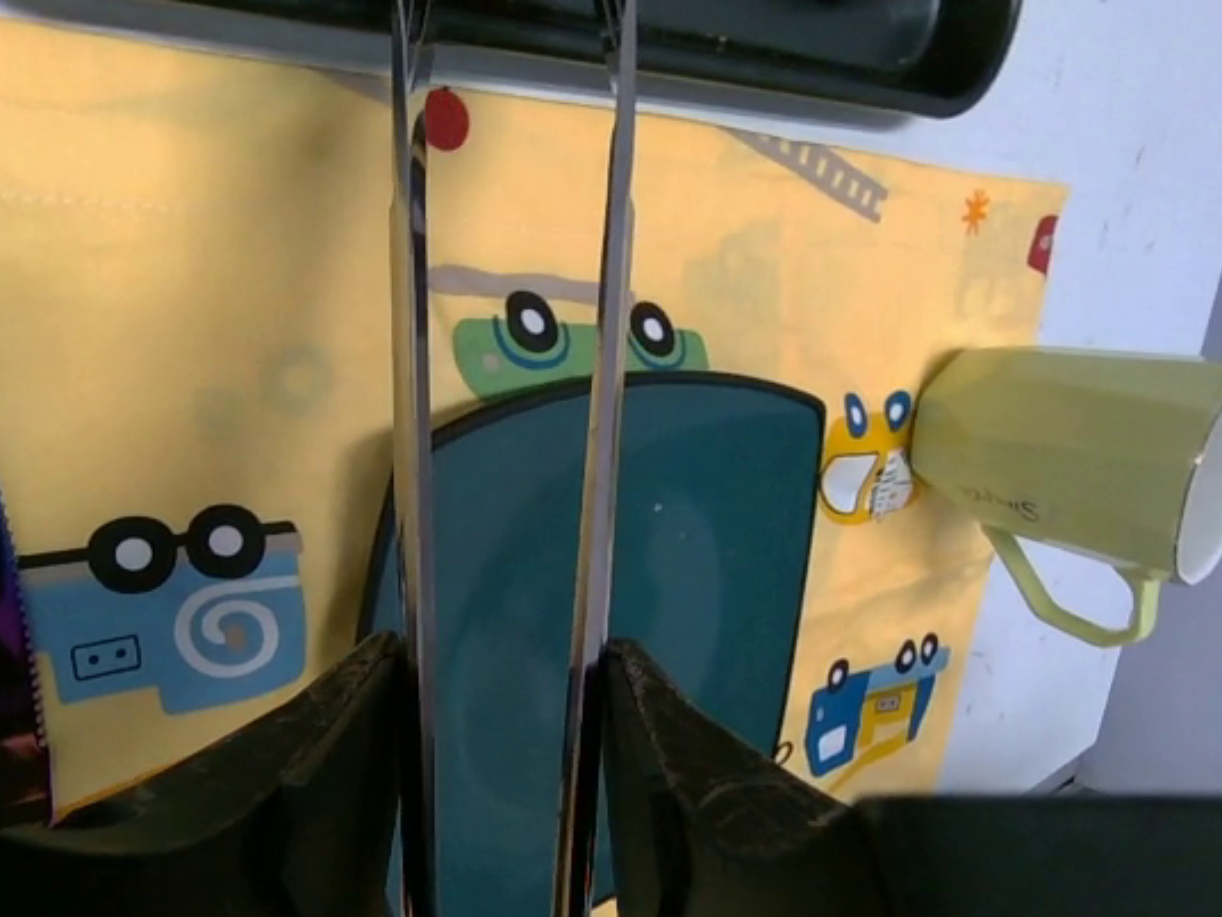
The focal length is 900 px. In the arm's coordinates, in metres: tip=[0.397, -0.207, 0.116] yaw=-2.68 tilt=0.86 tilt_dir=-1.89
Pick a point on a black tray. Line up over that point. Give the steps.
Black tray: pixel (888, 55)
Spot straight below the gripper: (269, 529)
Gap right in the picture ~ 0.231 m
Gap up in the picture ~ 0.132 m
Picture right, in the arm's axes = (cos(yaw), sin(yaw)) = (cos(-2.68), sin(-2.68)) = (-0.895, -0.445)
Picture up, in the arm's axes = (-sin(yaw), cos(yaw)) = (0.445, -0.895)
Move = gap right * picture right + gap up * picture up = 0.231 * (-0.895, -0.445) + 0.132 * (0.445, -0.895) = (-0.148, -0.221) m
Target = tip + move = (0.397, -0.207) + (-0.148, -0.221) = (0.249, -0.428) m
Length of the move = sqrt((-0.148)**2 + (-0.221)**2) = 0.266 m
Already lined up (within 0.02 m)? 0.266 >= 0.02, so no
